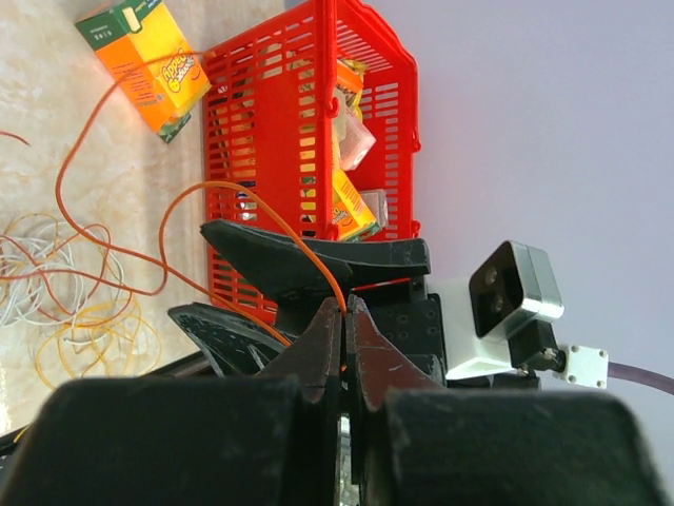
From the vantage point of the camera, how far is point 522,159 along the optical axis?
27.29 inches

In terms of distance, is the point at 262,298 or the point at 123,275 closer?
the point at 123,275

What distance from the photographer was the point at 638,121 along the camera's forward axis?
2.019 feet

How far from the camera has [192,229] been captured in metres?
0.603

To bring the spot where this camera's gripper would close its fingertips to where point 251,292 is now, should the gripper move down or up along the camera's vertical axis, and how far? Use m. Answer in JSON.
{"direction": "down", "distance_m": 0.035}

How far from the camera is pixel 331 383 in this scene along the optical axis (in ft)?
0.243

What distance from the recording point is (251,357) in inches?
7.63

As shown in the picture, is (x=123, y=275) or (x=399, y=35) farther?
(x=399, y=35)

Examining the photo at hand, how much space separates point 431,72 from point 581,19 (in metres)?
0.240

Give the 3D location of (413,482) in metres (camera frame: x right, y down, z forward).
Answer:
(0.005, 0.016, 0.029)

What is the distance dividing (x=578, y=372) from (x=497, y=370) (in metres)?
0.046

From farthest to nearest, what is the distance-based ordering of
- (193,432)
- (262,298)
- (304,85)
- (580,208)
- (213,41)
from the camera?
(580,208) → (213,41) → (262,298) → (304,85) → (193,432)

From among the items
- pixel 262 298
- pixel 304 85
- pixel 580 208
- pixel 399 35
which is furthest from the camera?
pixel 399 35

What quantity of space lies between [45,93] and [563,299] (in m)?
0.774

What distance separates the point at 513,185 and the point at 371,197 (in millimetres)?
246

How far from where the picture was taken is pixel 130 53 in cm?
44.6

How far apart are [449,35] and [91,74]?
56.9 cm

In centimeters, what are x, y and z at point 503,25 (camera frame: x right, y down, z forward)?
(26.9, -37.9, 67.9)

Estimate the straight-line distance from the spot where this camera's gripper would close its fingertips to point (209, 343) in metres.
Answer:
0.075

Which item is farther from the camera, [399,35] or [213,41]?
[399,35]

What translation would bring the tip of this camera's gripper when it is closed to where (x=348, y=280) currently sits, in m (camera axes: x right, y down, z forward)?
(0.002, -0.004, 0.082)

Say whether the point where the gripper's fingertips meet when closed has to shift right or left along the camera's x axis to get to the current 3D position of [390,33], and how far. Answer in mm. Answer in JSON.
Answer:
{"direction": "right", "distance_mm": 70}

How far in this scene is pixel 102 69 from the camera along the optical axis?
47.4cm

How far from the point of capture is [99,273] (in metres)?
0.480

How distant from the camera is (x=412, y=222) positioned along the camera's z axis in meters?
0.749

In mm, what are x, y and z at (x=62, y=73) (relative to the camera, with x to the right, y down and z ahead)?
(-300, -193, 436)

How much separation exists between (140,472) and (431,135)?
2.570ft
